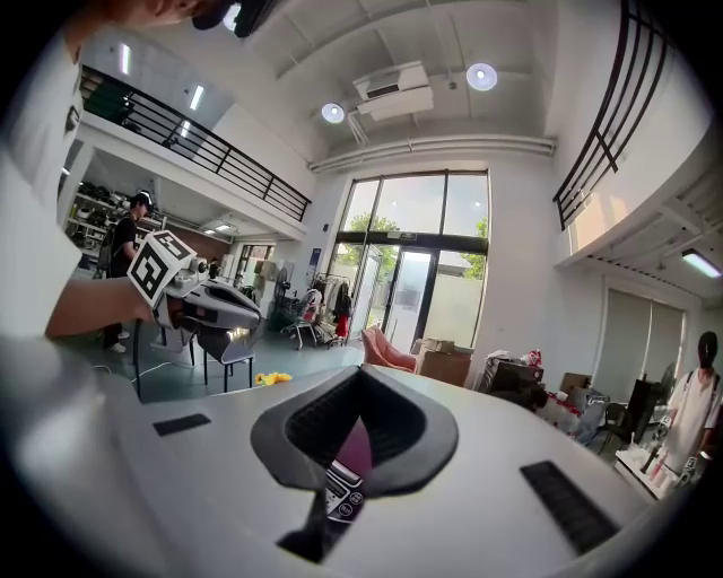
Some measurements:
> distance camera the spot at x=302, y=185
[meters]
4.575 m.
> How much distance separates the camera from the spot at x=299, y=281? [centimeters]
446.1 cm.
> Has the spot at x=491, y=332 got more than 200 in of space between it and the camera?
No.
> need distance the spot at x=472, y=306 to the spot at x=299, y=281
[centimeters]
406.6 cm.
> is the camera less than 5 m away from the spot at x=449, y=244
Yes.
